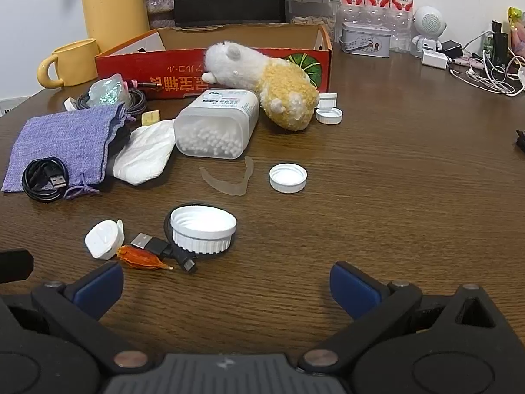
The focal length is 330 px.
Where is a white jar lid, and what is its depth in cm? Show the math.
Location: (203, 228)
Opposite edges: (171, 227), (234, 233)
Size in the image = √((234 - 171)² + (233 - 227)²) = 63 px
True size ≈ 3.9 cm
Depth = focal length · true size / size in the image = 330 · 3.9 / 63 = 20.4 cm
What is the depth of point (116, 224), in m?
0.212
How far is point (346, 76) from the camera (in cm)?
48.8
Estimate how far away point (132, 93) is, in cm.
39.7
